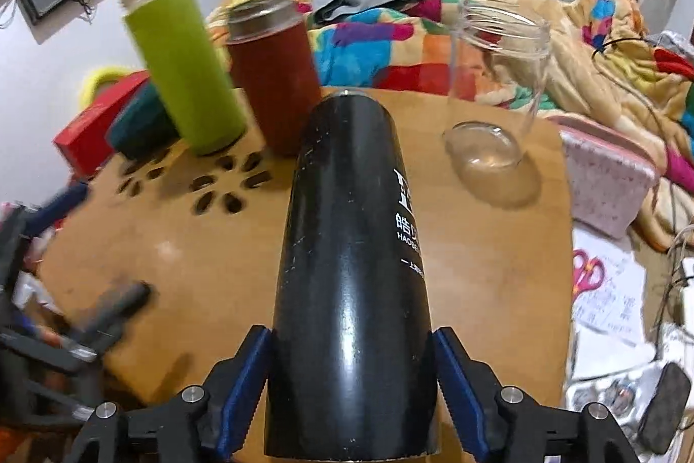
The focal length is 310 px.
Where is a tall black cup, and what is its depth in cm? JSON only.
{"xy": [351, 274], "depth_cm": 10.6}
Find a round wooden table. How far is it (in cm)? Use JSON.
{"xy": [194, 284], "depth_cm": 19.6}
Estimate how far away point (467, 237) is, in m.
0.189
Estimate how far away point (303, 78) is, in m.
0.194
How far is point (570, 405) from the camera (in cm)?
25.7
